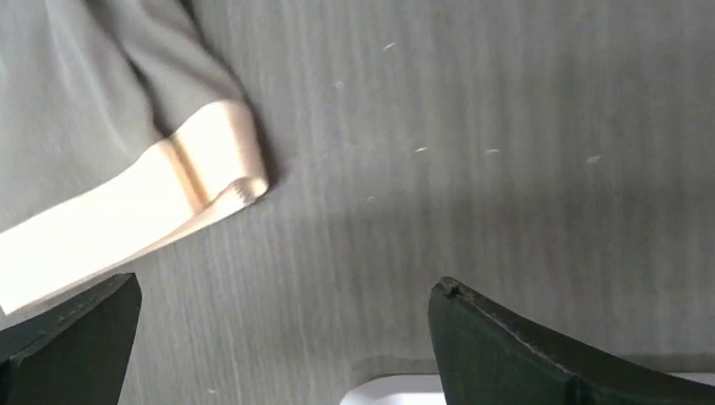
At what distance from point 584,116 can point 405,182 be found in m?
0.07

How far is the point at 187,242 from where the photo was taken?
0.24 m

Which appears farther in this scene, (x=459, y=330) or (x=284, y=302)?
(x=284, y=302)

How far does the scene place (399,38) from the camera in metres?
0.22

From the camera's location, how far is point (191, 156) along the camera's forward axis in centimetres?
22.0

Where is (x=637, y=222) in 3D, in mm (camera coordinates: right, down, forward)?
(103, 8, 210)

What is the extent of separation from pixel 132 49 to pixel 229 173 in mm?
77

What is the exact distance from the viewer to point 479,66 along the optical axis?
0.21 meters

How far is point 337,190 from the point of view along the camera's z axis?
0.23m

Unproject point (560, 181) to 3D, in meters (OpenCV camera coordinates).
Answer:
(0.076, -0.008, 0.213)

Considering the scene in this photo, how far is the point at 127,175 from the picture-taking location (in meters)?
0.23

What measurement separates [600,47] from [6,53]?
26.2cm

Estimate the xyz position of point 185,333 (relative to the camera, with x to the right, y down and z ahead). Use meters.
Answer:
(-0.082, 0.063, 0.243)

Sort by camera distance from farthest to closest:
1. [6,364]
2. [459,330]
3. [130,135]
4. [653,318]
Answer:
1. [130,135]
2. [653,318]
3. [459,330]
4. [6,364]

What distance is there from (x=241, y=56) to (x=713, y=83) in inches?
6.93

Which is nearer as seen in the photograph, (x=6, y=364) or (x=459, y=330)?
(x=6, y=364)

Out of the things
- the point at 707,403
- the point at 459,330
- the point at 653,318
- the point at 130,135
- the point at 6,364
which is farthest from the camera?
the point at 130,135

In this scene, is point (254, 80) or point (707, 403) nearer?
point (707, 403)

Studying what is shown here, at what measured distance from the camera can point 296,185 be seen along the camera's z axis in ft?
0.75

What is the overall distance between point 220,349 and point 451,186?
0.13 m

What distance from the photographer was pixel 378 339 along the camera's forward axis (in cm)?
22.9

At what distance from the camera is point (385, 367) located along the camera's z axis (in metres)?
0.23

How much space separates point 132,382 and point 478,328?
20.3cm
